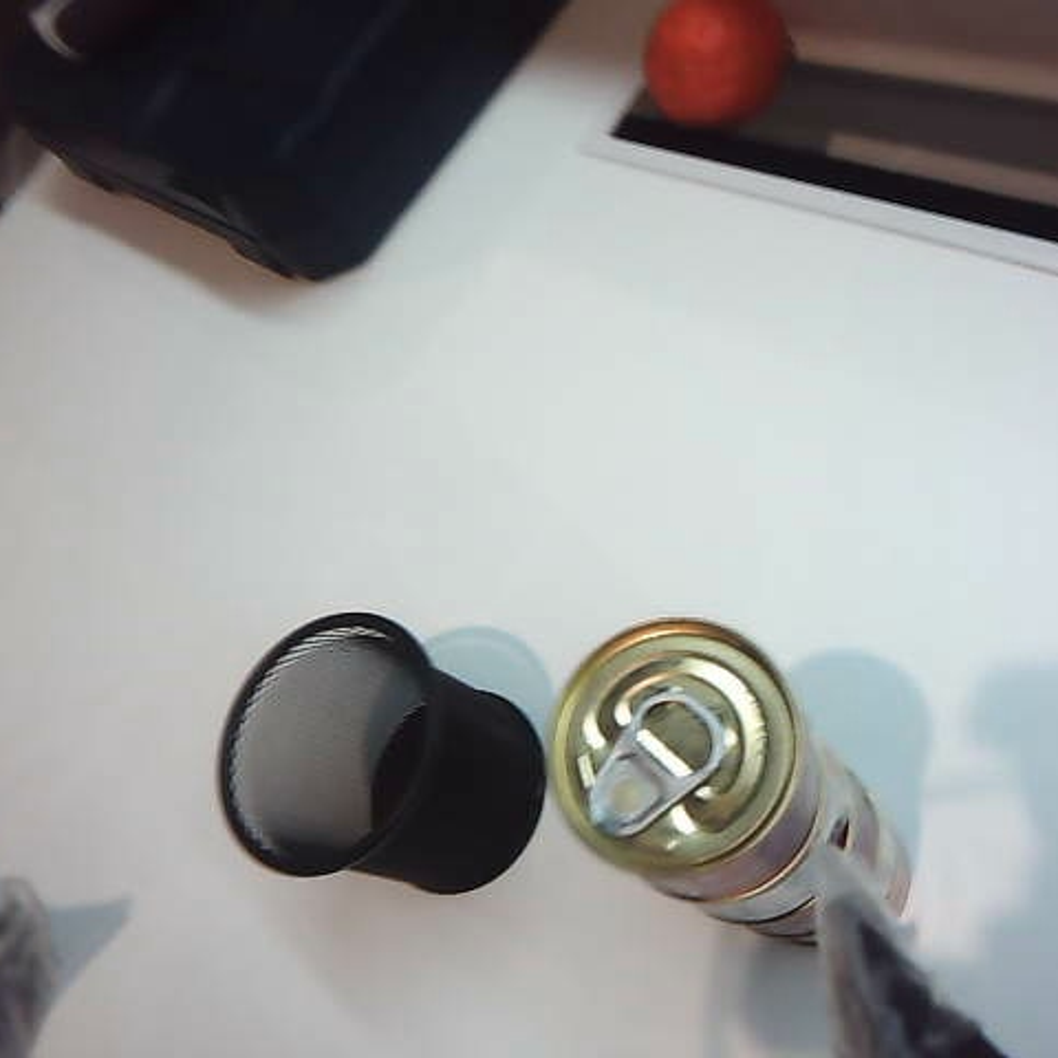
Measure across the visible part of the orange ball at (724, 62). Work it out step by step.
Actual size ≈ 7.2 cm
Opposite edges: (644, 62), (785, 62)
Size in pixels = 785 − 644 = 141 px
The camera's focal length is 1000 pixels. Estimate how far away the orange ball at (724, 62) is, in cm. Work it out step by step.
Depth = focal length × actual size / size in pixels = 1000 × 7.2 / 141 = 51.1 cm
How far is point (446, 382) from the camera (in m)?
0.542
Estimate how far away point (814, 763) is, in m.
0.223
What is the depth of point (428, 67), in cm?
57.4
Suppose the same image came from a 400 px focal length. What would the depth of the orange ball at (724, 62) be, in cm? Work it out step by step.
Depth = focal length × actual size / size in pixels = 400 × 7.2 / 141 = 20.4 cm
